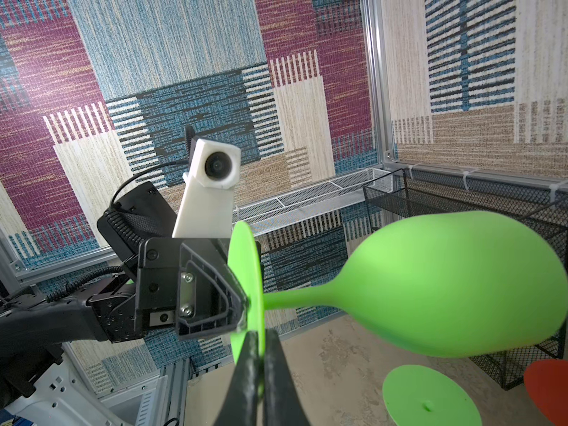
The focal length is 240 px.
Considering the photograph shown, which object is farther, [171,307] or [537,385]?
[537,385]

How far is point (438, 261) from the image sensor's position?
0.124m

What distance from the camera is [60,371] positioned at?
0.960 feet

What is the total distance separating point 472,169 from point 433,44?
255 millimetres

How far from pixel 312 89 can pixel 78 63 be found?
0.550 meters

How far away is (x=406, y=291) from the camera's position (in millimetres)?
123

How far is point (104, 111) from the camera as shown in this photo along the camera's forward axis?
51.4 cm

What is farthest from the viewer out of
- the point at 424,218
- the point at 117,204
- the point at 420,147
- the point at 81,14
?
the point at 420,147

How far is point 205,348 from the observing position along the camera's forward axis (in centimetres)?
74.5

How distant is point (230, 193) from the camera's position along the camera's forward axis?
19.8 centimetres

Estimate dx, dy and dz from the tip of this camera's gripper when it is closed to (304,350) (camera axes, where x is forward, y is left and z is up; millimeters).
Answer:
(592, -64, -310)

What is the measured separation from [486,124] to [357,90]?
1.033ft

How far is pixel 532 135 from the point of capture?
1.419ft

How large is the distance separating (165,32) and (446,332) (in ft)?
2.239

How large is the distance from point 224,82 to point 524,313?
0.630 metres

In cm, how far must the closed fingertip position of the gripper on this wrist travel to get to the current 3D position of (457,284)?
9.6

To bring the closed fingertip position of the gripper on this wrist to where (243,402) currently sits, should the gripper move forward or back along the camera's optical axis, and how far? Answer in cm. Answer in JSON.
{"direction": "back", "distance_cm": 3.3}

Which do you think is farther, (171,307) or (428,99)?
(428,99)

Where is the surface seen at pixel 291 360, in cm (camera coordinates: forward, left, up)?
(66.5, -1.6, -37.6)

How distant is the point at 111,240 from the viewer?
0.743 ft

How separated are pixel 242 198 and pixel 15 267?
58.6 cm

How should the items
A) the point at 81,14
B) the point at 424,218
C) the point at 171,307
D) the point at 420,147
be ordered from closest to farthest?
the point at 424,218 → the point at 171,307 → the point at 81,14 → the point at 420,147

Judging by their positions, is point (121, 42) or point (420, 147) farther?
point (420, 147)

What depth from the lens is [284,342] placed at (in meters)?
0.724

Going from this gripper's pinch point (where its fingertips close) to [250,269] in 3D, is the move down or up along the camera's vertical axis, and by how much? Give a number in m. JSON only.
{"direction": "up", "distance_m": 0.025}

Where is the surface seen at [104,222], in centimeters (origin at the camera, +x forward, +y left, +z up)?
(22.1, 17.9, -0.9)

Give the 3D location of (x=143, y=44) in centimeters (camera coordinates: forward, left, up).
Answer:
(50.7, 31.9, 35.7)
